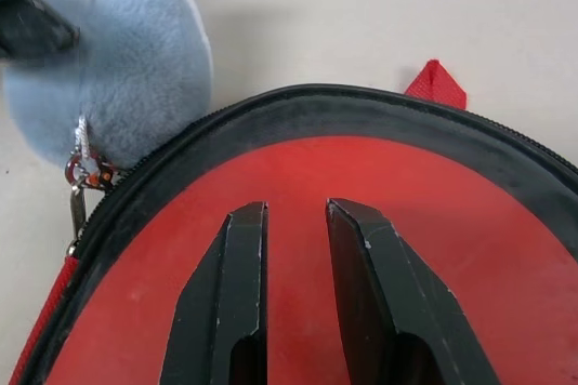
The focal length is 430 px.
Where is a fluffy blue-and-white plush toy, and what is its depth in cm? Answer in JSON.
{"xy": [135, 78], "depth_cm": 14.0}
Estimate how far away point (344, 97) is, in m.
0.155
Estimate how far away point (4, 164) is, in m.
0.182
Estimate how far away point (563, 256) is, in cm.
11.8
